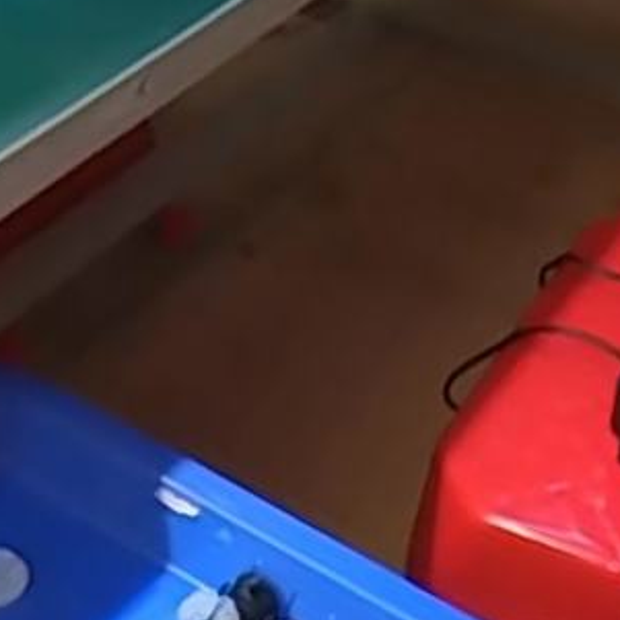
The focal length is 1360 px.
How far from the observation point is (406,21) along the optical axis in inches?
63.82

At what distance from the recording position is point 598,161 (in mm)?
1611

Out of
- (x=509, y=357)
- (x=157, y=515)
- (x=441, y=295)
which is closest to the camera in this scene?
(x=157, y=515)

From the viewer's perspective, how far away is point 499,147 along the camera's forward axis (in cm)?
163.2

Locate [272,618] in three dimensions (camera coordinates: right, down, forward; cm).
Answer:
(-1.3, 11.1, 49.0)

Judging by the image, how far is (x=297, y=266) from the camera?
1.601 meters

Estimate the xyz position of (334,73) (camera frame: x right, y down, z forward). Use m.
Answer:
(0.030, -0.279, 1.604)

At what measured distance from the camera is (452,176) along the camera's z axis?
1.626 metres

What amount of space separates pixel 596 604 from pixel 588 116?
1041mm

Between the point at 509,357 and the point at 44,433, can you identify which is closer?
the point at 44,433

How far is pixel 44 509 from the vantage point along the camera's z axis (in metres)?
0.526

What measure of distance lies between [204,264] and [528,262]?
1.248 ft

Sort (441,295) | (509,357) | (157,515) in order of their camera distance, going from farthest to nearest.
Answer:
(441,295) → (509,357) → (157,515)

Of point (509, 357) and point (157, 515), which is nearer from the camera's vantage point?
point (157, 515)

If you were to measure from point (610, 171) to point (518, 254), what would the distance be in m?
0.154

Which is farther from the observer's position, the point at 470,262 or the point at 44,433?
the point at 470,262

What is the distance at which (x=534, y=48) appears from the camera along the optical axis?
163.3cm

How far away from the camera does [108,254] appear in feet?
5.087

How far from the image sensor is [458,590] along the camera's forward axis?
26.55 inches

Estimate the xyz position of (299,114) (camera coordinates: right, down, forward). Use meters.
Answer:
(-0.011, -0.229, 1.595)

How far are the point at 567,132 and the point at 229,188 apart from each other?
0.408m

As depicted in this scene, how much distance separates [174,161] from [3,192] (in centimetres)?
114.0

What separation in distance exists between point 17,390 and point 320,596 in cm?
14.4
